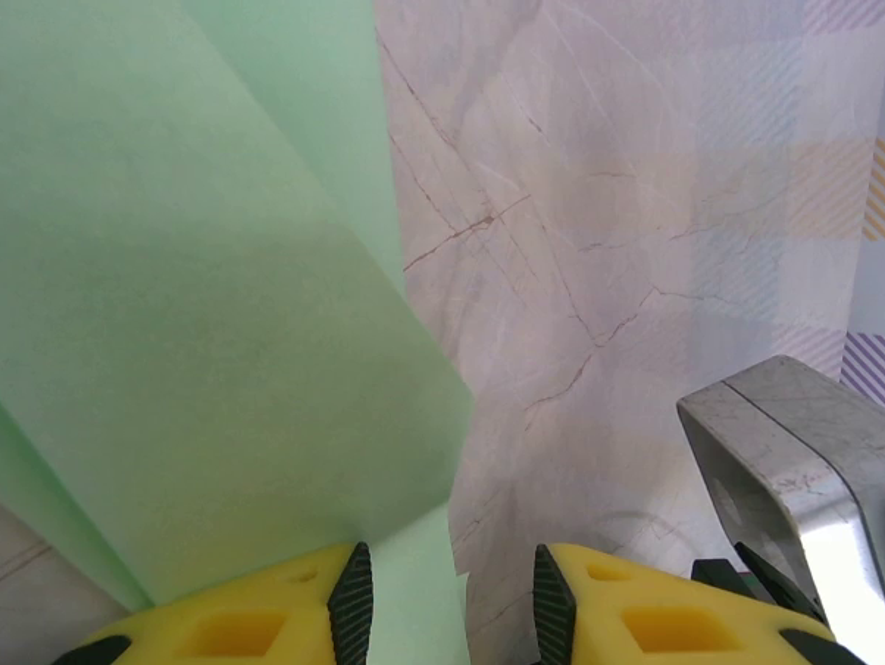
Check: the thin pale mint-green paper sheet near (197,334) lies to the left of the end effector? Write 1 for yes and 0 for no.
1
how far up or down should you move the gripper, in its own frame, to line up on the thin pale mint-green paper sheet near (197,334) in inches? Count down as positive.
-1.8
